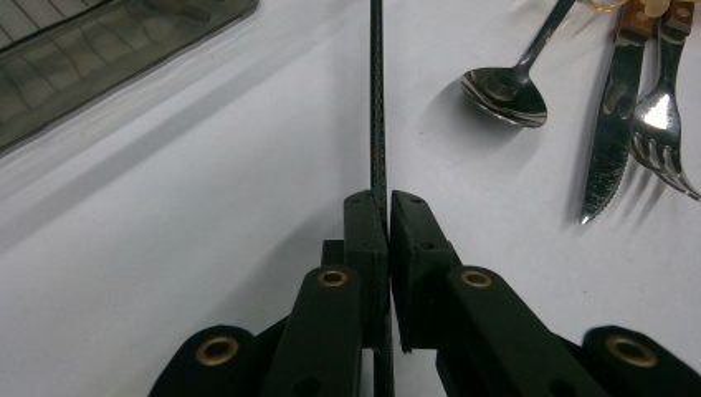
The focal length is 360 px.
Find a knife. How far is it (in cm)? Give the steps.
Pixel: (607, 161)
Endpoints: (598, 110), (631, 116)
Span in pixels = sqrt((631 - 598)**2 + (116 - 110)**2) = 34 px
Actual span ~ 1.4 cm
Distance = focal length * actual span / span in pixels = 360 * 1.4 / 34 = 14.8 cm
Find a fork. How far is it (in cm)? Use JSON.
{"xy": [655, 151], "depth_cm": 14.5}
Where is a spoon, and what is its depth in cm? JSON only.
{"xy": [500, 86], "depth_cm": 14.5}
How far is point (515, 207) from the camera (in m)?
0.135
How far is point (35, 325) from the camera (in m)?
0.107
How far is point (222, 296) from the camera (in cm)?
11.5
